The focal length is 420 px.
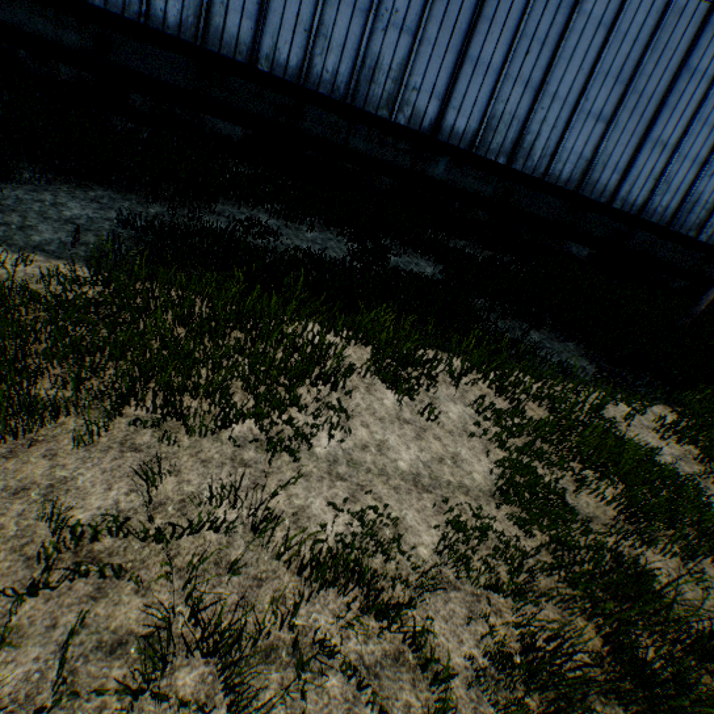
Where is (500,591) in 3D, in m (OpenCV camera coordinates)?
(1.30, 2.12, 3.93)

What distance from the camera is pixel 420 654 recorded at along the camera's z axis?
3357 millimetres

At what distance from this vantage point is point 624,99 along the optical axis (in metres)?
13.9

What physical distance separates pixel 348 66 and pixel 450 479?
1225cm

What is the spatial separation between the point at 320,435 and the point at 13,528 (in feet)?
9.04

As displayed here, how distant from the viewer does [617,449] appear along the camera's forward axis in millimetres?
6291

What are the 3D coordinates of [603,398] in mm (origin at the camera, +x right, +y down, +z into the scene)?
(4362, 730, 7690)

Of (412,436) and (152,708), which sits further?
(412,436)

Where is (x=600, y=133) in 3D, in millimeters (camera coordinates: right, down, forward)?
(8176, -7551, 14329)

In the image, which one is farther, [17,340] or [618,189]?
[618,189]

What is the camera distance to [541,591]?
4225mm

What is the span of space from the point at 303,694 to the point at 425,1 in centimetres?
1536

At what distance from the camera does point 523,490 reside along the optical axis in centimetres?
515

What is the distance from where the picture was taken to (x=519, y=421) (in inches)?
249

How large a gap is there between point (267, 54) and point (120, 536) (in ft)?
42.5

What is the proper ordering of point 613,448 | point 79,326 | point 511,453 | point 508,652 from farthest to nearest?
point 613,448
point 511,453
point 79,326
point 508,652

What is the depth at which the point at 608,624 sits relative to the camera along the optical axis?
3.92 m

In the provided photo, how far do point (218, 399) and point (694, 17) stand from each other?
18.6 m

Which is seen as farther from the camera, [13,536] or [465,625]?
[465,625]

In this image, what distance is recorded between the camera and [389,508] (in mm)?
4316

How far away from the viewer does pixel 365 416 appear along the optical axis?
5.26 metres

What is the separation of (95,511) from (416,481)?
3.11 meters

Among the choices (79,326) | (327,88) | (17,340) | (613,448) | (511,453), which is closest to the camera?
(17,340)
